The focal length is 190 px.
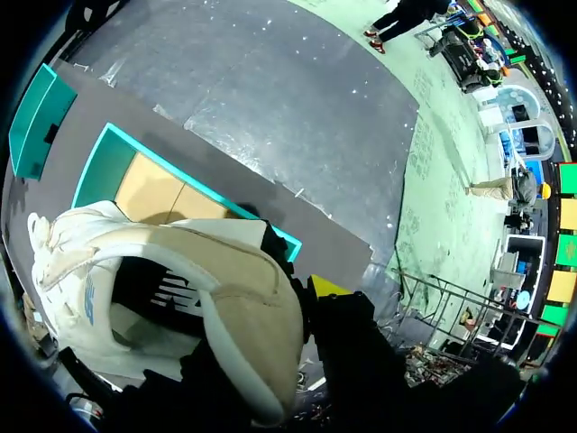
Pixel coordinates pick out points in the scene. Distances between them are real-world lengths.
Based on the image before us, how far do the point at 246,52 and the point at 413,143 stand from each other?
1771 mm

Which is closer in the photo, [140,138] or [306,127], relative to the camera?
[140,138]

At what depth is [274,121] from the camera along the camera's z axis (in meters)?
1.17

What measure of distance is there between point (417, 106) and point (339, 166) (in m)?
1.52

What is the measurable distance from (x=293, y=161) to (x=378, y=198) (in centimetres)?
75.8

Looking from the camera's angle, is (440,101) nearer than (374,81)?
No

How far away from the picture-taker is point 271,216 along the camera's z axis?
40.5 cm

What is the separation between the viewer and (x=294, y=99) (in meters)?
1.21

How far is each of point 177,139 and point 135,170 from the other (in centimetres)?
11.5

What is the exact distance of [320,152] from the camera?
1.28 meters

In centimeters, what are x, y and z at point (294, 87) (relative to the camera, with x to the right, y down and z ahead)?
(1.2, -88.9, 121.2)

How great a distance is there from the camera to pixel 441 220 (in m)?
1.81

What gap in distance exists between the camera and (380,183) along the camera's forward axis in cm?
145.3

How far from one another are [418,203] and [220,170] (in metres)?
1.90

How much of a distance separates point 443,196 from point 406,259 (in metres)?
1.01

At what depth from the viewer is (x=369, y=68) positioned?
1459 millimetres

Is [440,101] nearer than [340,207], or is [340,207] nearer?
[340,207]

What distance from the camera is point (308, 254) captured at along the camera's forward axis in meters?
0.43

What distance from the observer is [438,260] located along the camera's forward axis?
1.83m

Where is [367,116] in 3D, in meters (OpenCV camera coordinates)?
(0.638, -0.777, 1.418)

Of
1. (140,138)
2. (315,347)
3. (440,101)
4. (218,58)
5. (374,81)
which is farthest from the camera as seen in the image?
(440,101)

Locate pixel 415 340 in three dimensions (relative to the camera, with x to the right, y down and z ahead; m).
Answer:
(1.754, 1.902, 1.814)

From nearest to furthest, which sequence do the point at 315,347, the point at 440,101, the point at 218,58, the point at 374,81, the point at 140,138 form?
the point at 140,138, the point at 315,347, the point at 218,58, the point at 374,81, the point at 440,101
